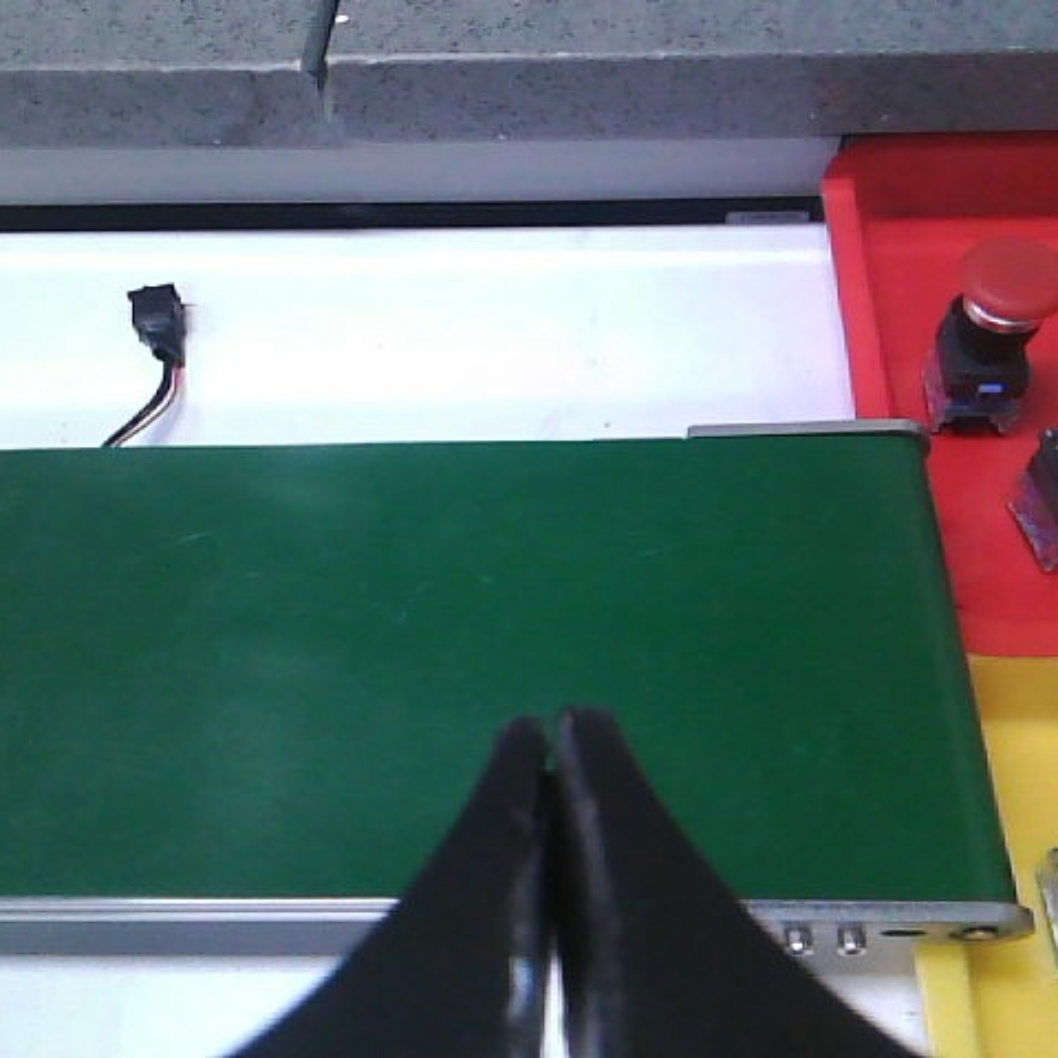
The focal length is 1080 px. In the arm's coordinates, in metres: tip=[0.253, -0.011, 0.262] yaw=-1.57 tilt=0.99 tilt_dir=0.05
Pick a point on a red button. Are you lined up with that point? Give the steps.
Red button: pixel (1015, 276)
Spot straight below the gripper: below the picture
Gap right in the picture: about 0.145 m
Gap up in the picture: about 0.242 m
Picture right, in the arm's axes = (cos(yaw), sin(yaw)) = (cos(-1.57), sin(-1.57)) = (0.001, -1.000)
Picture up, in the arm's axes = (-sin(yaw), cos(yaw)) = (1.000, 0.001)
Move = gap right * picture right + gap up * picture up = 0.145 * (0.001, -1.000) + 0.242 * (1.000, 0.001) = (0.242, -0.145) m
New position = tip + move = (0.253, -0.011) + (0.242, -0.145) = (0.495, -0.156) m
Length of the move = sqrt(0.242^2 + (-0.145)^2) = 0.282 m
Lined up (within 0.02 m)? 0.282 >= 0.02, so no
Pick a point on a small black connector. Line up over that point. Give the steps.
Small black connector: pixel (157, 314)
Spot straight below the gripper: below the picture
Gap right in the picture: about -0.193 m
Gap up in the picture: about 0.306 m
Picture right, in the arm's axes = (cos(yaw), sin(yaw)) = (cos(-1.57), sin(-1.57)) = (0.001, -1.000)
Picture up, in the arm's axes = (-sin(yaw), cos(yaw)) = (1.000, 0.001)
Move = gap right * picture right + gap up * picture up = -0.193 * (0.001, -1.000) + 0.306 * (1.000, 0.001) = (0.306, 0.193) m
New position = tip + move = (0.253, -0.011) + (0.306, 0.193) = (0.559, 0.182) m
Length of the move = sqrt(0.306^2 + 0.193^2) = 0.362 m
Lined up already (within 0.02 m)? 0.362 >= 0.02, so no
